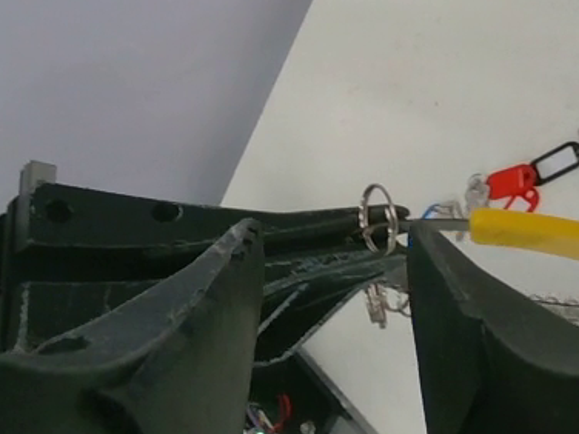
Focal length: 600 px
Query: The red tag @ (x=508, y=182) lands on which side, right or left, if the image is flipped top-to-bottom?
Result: right
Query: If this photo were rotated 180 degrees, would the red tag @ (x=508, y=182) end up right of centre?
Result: no
